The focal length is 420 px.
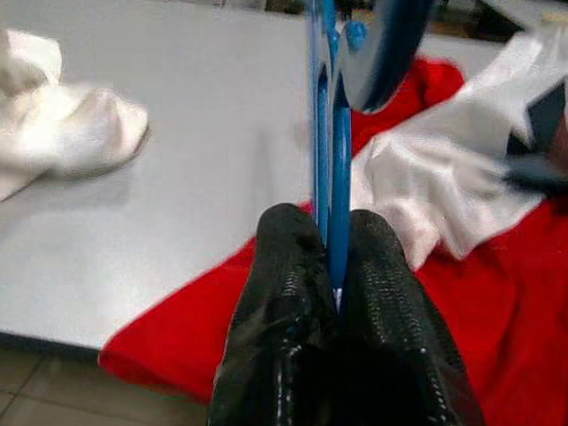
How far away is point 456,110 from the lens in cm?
24.9

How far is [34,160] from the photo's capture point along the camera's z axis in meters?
0.264

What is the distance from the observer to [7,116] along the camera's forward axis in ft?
0.855

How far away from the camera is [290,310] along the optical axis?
5.9cm

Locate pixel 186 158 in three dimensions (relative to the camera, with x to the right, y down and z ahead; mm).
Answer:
(-78, -43, 335)

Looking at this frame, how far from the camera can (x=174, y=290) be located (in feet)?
0.761

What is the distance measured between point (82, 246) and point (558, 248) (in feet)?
0.861

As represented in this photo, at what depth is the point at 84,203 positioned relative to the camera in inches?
11.07

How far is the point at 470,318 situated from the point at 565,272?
0.055 metres

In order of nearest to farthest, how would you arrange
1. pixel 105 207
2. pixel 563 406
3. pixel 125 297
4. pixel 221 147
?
pixel 563 406, pixel 125 297, pixel 105 207, pixel 221 147

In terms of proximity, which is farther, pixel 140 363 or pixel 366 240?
pixel 140 363

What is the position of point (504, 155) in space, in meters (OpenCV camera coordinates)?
(0.126, -0.033, 0.234)

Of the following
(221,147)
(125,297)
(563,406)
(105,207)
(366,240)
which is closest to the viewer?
(366,240)

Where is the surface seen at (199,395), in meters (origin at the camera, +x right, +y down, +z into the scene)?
(-0.038, 0.081, 0.187)

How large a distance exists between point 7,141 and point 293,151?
204mm

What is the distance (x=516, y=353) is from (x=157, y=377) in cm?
16.0

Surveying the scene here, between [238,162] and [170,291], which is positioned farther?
[238,162]

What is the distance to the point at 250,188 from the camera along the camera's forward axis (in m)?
0.311

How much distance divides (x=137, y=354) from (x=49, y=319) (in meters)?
0.054

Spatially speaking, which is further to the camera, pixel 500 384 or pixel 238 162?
pixel 238 162

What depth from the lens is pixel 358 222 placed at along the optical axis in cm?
8.5

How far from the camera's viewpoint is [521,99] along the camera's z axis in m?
0.218

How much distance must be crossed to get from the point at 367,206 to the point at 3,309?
0.661ft
